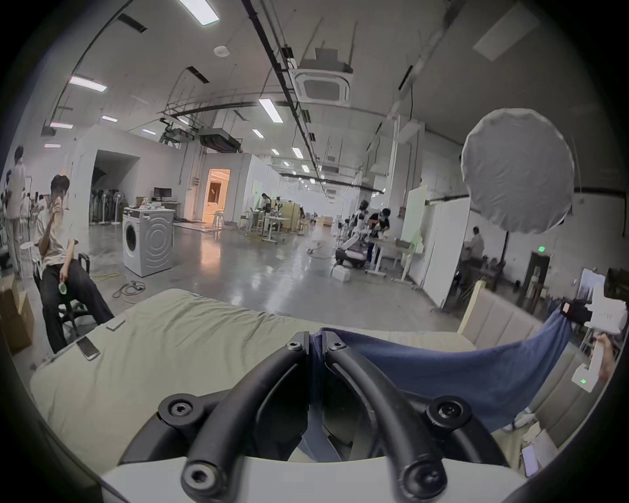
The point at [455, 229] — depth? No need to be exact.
237 centimetres
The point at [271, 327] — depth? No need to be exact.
86 centimetres
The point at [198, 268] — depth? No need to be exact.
262 centimetres
